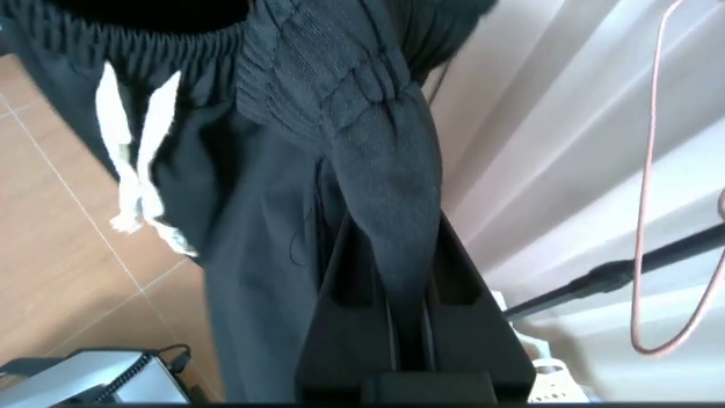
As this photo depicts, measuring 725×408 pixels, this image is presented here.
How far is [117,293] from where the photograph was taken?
107.7 centimetres

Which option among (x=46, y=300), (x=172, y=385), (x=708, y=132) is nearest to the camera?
(x=708, y=132)

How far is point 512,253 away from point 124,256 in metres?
1.147

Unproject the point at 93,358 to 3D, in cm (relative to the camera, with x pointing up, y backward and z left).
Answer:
(-33.5, -79.2, 58.2)

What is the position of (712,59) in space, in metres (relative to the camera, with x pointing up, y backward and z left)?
(0.198, -0.505, -0.480)

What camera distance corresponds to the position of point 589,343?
3.421 feet

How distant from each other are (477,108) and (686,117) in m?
0.399

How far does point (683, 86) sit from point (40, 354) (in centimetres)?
150.1

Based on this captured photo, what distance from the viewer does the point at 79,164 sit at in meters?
1.228

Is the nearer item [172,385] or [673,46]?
[673,46]

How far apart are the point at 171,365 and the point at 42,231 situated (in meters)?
0.654

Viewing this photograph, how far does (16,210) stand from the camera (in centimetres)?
110.9

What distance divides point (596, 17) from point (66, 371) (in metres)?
1.206

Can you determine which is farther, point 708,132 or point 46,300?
point 46,300

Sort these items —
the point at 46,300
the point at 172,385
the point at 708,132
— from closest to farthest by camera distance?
the point at 708,132 → the point at 172,385 → the point at 46,300

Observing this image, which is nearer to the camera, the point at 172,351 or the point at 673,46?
the point at 673,46

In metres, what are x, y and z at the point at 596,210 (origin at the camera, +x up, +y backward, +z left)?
(-0.013, -0.752, -0.476)

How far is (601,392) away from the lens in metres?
1.131

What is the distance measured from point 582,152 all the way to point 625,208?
0.440 feet

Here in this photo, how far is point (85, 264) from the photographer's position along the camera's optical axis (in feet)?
3.575

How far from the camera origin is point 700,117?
53.5 cm

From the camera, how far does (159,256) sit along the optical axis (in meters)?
1.157

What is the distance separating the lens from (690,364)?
81.5 centimetres
